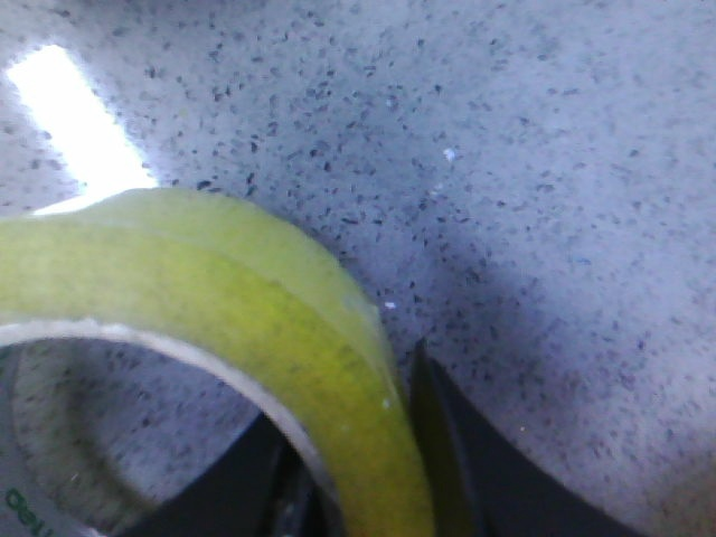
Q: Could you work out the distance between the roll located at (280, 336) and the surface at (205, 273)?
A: Looks like 1.4 cm.
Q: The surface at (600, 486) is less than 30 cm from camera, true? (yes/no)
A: Yes.
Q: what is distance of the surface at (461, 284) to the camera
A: 16.9 cm from the camera.
